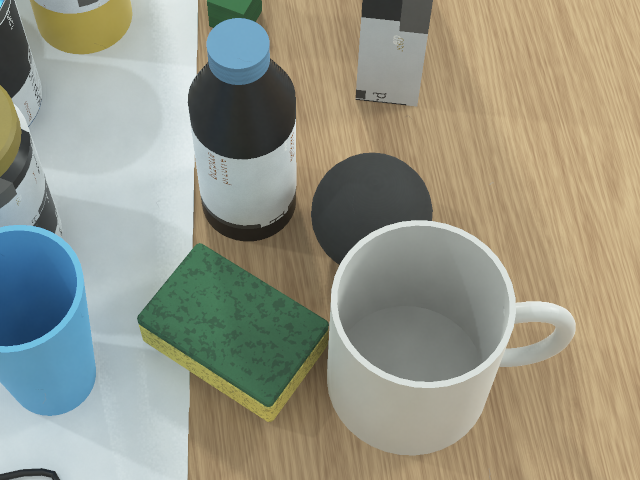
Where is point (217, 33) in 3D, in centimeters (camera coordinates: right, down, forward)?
(-4.9, -9.9, 59.6)

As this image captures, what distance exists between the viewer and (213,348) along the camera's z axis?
2.120 feet

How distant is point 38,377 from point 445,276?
0.697 feet

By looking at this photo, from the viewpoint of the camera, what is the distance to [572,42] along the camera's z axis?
782 mm

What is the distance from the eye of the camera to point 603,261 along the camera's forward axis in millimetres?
710

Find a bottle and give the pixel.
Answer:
(244,134)

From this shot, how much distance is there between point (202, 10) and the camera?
31.10 inches

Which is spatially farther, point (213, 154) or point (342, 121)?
point (342, 121)

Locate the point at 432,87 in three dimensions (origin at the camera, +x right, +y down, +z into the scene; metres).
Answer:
(0.069, -0.094, 0.765)

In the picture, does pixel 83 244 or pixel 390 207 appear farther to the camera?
pixel 83 244

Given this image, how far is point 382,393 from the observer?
58.7 cm

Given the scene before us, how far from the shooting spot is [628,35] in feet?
2.578

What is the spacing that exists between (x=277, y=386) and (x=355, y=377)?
59 mm

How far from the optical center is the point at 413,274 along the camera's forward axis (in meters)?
0.655

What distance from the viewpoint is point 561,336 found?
0.624 m

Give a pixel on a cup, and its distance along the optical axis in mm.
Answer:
(35, 310), 648 mm

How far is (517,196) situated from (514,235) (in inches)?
1.03

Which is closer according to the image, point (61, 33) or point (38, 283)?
point (38, 283)

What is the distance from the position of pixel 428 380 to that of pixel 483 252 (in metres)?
0.098
